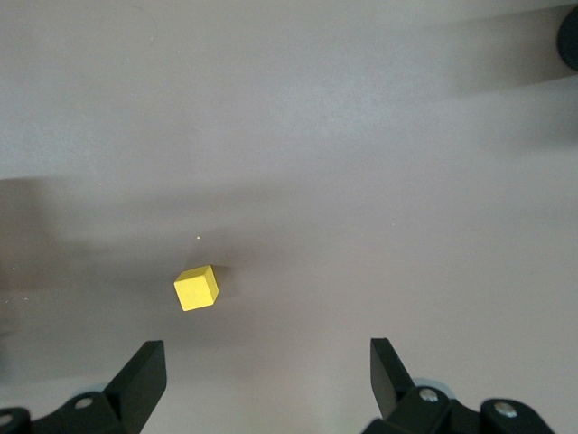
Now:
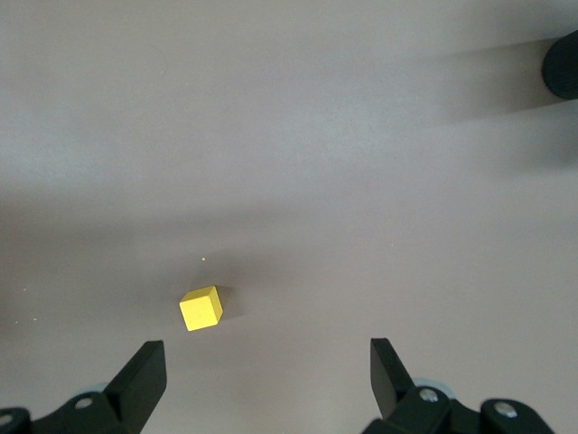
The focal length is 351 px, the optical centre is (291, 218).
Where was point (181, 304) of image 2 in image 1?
[176, 283]
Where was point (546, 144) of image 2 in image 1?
[557, 120]
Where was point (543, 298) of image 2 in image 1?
[544, 279]
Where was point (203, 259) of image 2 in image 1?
[198, 237]
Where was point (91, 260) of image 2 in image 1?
[82, 239]
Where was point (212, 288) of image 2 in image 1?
[208, 268]
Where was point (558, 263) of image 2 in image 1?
[562, 244]
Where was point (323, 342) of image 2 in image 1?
[321, 322]
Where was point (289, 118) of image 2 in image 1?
[288, 90]
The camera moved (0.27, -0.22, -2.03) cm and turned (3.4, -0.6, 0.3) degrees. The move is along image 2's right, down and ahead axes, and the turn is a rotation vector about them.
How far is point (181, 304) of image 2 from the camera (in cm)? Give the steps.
Same point in image 1: (176, 283)
Lens distortion: small
Without the rotation = (176, 283) rotated by (-3.4, 0.6, -0.3) degrees = (179, 305)
Parallax in x = 179 - 181 = -2 px, too small to triangulate
Depth: about 53.1 cm
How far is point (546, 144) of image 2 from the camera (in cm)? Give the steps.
Same point in image 1: (557, 120)
Lens distortion: small
Without the rotation = (557, 120) rotated by (-3.4, 0.6, -0.3) degrees = (558, 140)
Parallax in x = 558 - 546 = 12 px
Pixels from centre = 558 - 291 = 267 px
Depth = (focal length * move right - pixels from centre * move ahead) / parallax = (351 * 0.27 - 267 * (-2.03)) / 12 = (94.77 - (-542.01)) / 12 = 636.78 / 12 = 53.1 cm
